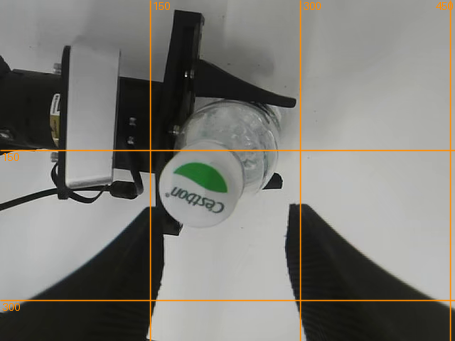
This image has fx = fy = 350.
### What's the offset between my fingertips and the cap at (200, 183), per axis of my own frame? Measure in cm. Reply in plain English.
0.9 centimeters to the left, 1.4 centimeters up and 0.8 centimeters forward, gripper frame.

